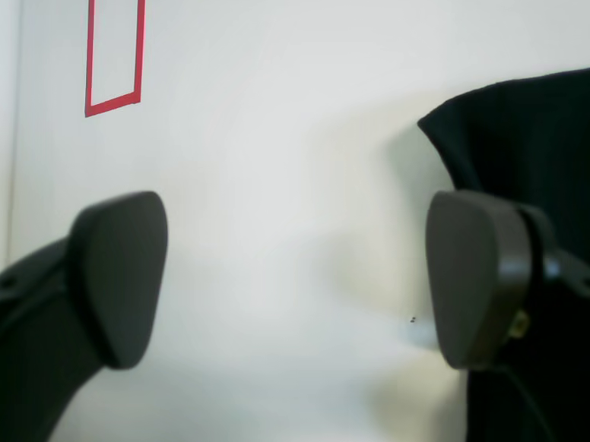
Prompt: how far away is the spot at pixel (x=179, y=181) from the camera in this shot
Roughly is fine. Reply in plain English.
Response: The camera is 315 mm from the spot at pixel (x=179, y=181).

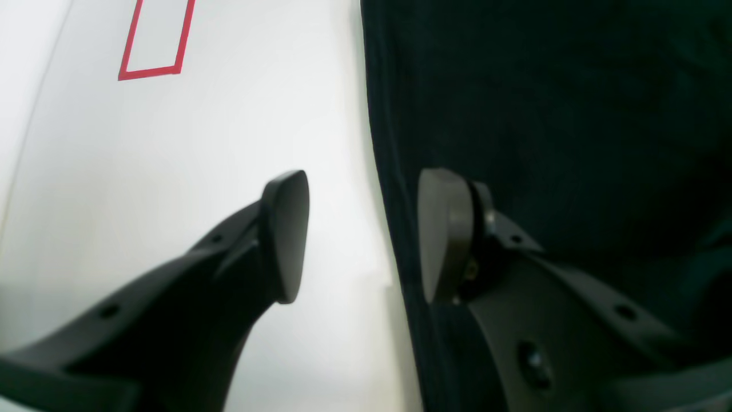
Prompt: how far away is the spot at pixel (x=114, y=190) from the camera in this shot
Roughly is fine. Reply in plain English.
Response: The camera is 297 mm from the spot at pixel (x=114, y=190).

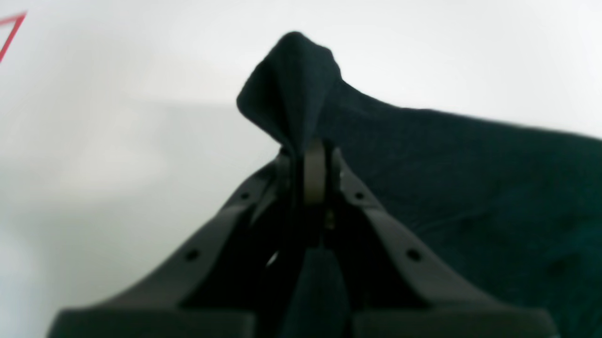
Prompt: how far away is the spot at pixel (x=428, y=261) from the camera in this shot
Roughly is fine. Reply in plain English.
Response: The camera is 61 mm from the spot at pixel (x=428, y=261).

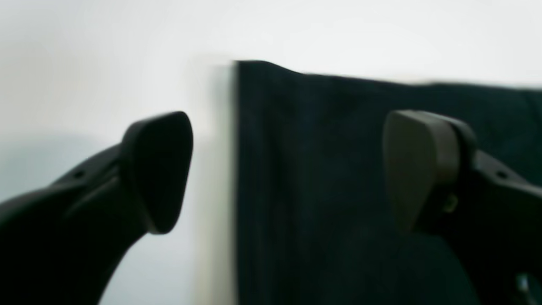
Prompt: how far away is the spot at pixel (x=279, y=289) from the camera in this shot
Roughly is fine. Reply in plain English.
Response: The camera is 143 mm from the spot at pixel (x=279, y=289).

